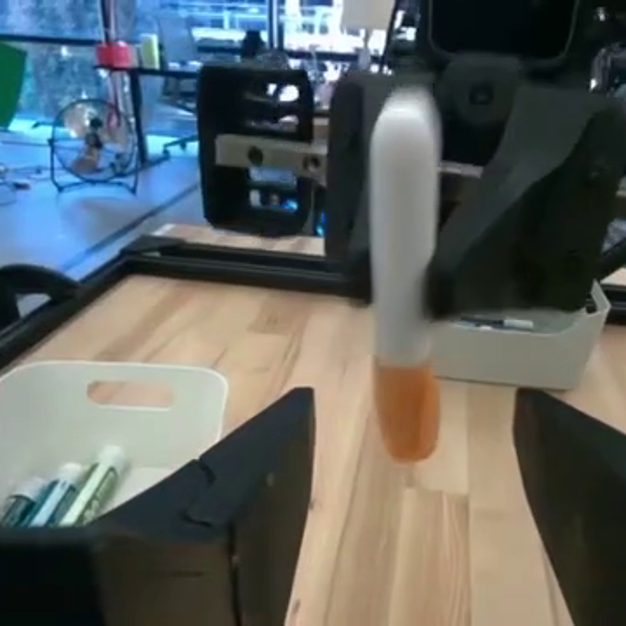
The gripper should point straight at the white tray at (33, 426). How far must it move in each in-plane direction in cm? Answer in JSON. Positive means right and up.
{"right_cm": -22.4, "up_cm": -13.1}

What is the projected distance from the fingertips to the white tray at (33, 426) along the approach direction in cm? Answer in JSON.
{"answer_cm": 21.5}

